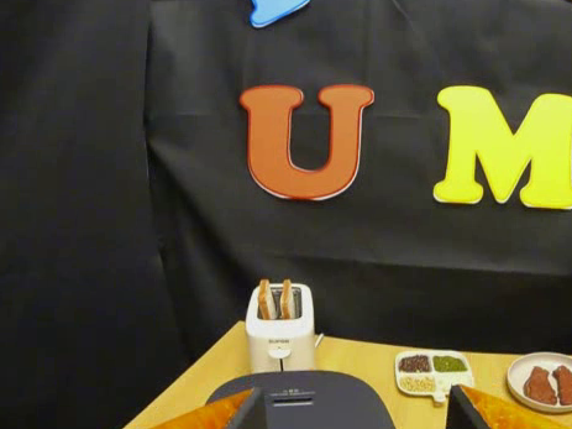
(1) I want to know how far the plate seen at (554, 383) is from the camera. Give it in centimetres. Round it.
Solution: Maybe 57 centimetres.
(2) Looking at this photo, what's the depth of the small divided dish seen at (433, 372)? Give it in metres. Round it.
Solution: The depth is 0.67 metres.
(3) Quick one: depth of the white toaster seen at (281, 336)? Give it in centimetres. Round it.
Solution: The depth is 62 centimetres.
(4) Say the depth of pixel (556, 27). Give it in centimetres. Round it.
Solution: 65 centimetres.
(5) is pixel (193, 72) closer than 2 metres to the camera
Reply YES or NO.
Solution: YES
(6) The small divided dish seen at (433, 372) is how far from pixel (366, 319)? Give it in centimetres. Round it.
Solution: About 27 centimetres, straight-line.
